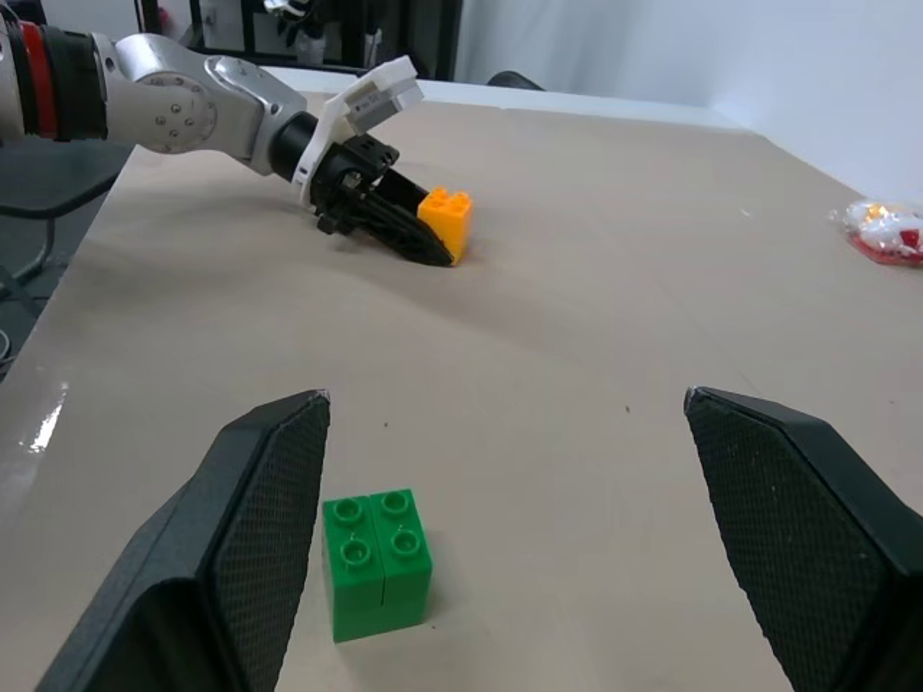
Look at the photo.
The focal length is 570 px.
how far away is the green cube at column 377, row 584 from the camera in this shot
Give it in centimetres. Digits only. 16.7
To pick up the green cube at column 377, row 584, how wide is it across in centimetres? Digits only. 3.0
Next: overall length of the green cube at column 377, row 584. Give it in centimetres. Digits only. 4.3
